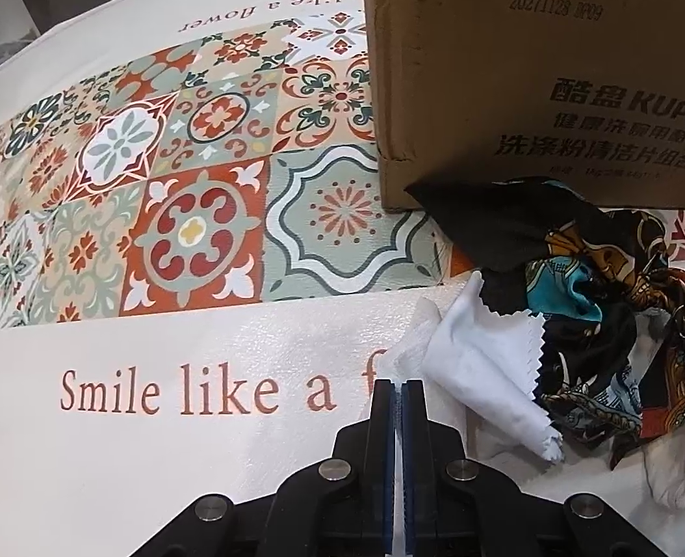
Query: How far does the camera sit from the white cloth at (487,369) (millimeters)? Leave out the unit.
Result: 135
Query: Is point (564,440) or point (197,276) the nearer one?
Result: point (564,440)
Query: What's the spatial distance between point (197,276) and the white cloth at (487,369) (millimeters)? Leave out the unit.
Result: 161
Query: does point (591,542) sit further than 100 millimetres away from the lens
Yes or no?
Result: no
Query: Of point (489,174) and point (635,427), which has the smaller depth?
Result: point (635,427)
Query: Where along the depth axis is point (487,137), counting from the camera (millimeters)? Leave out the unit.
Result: 156
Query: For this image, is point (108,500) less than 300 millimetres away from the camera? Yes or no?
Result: yes
